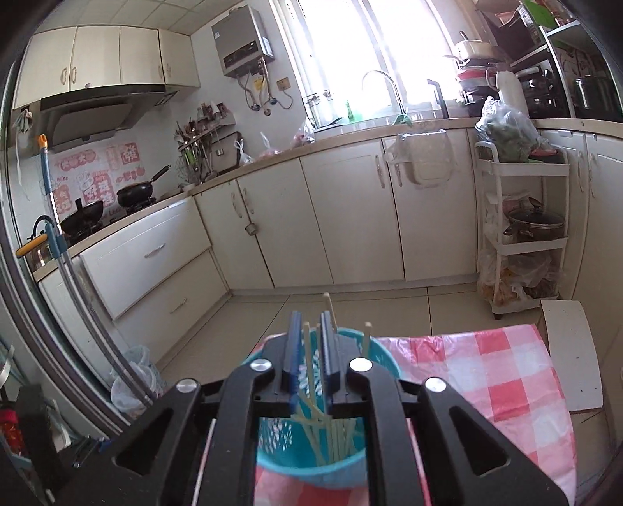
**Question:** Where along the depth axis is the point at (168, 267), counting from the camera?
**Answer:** About 43.2in

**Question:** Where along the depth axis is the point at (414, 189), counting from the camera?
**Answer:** About 35.1in

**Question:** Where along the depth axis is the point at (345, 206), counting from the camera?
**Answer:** About 41.1in

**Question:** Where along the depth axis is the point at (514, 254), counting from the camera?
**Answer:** About 27.2in

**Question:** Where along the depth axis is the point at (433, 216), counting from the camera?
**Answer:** About 35.9in

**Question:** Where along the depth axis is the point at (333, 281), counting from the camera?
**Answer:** About 49.6in

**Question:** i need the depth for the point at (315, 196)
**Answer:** About 41.9in

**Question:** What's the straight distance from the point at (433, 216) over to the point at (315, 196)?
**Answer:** About 20.8in

